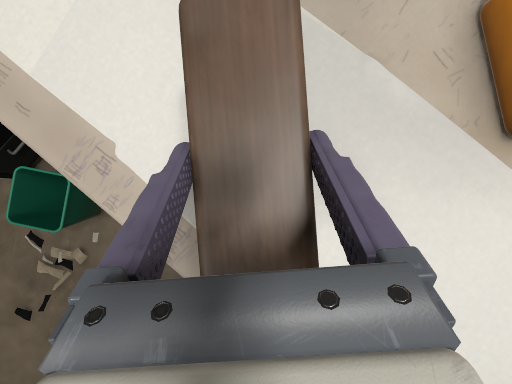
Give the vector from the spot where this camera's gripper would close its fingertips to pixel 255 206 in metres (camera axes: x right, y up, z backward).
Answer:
(0.003, -0.036, 0.020)

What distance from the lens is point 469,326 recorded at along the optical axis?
24.6cm

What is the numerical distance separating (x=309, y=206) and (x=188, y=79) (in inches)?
3.88

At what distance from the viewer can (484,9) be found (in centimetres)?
23.5

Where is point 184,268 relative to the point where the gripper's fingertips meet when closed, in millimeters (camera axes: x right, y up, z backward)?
(-68, -104, -91)

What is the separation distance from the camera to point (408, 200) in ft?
0.811

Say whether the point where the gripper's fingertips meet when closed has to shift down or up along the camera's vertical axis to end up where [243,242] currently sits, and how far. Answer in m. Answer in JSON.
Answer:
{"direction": "down", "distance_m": 0.057}

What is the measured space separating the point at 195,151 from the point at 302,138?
0.199 ft

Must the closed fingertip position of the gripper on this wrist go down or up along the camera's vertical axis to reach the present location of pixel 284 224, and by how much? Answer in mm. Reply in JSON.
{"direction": "down", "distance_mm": 46}

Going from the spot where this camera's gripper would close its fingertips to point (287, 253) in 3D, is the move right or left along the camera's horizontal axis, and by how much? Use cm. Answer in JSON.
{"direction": "right", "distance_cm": 2.1}

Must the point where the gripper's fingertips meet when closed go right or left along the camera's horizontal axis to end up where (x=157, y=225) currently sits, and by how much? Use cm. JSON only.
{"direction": "left", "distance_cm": 3.5}

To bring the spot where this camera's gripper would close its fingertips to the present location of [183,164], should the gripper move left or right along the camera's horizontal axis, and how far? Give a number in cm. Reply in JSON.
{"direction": "left", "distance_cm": 3.6}

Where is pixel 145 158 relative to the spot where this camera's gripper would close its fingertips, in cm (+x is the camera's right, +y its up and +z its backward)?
(-10.6, 0.5, -9.1)

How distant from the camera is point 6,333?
3.607 ft

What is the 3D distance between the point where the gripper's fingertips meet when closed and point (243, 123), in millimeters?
24

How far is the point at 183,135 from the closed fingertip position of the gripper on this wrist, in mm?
115

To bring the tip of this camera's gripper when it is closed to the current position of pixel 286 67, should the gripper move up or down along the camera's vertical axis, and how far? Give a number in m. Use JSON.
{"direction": "up", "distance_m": 0.041}

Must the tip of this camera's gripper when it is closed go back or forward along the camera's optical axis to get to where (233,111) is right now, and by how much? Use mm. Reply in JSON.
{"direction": "back", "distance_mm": 21}

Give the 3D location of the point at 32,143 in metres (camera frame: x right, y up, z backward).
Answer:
(-0.226, 0.049, -0.262)

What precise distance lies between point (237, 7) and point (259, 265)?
0.474 ft
